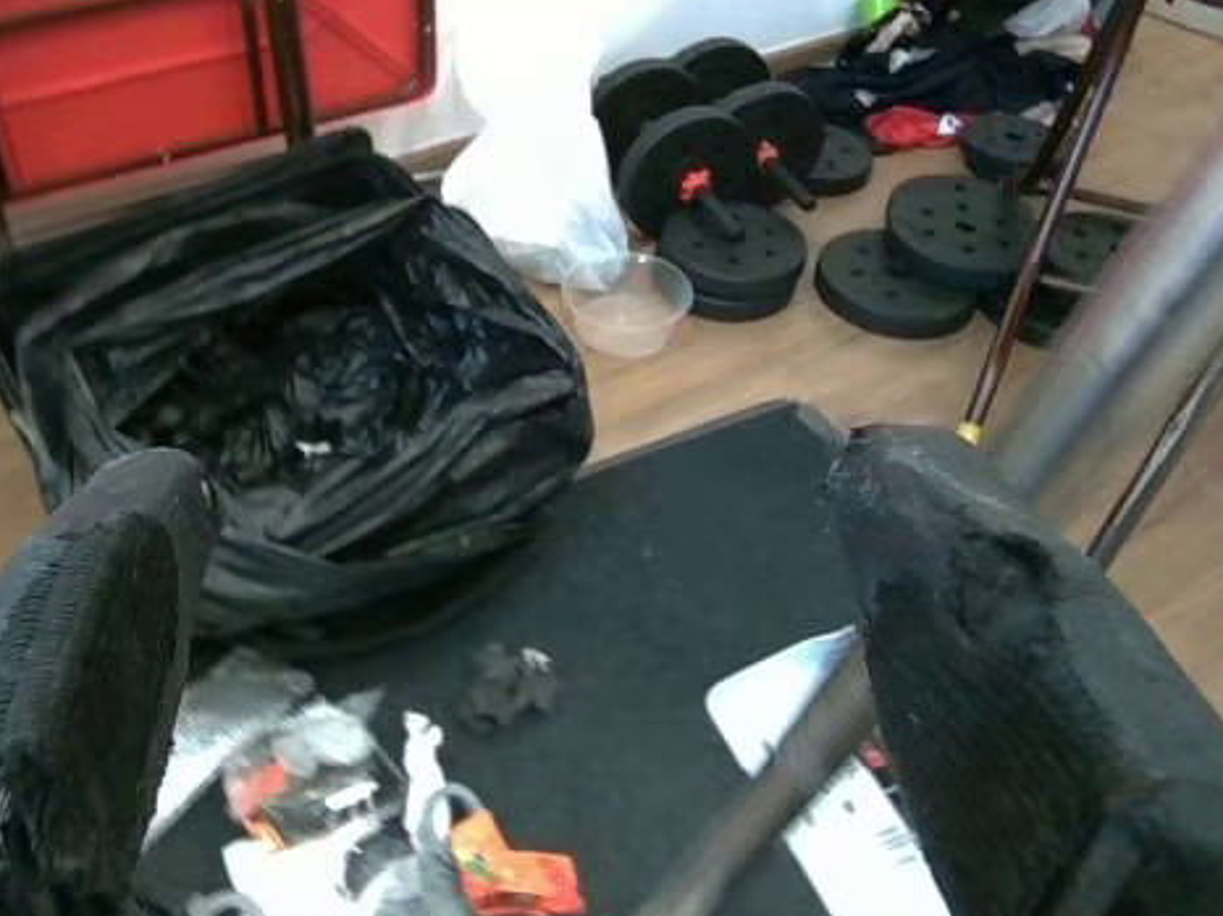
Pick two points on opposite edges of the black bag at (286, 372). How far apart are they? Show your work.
Real span ≈ 47.2 cm
Endpoints: (215, 184), (383, 628)
Span in pixels = √((383 - 215)² + (628 - 184)²) = 475 px
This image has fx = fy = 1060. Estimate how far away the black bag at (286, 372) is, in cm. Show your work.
Distance from the camera = focal length · real span / span in pixels = 1060 · 47.2 / 475 = 105.3 cm
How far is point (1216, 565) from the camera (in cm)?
109.7
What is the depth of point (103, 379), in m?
0.953
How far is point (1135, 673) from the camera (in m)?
0.069
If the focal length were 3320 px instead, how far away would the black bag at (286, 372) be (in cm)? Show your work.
Distance from the camera = focal length · real span / span in pixels = 3320 · 47.2 / 475 = 329.9 cm
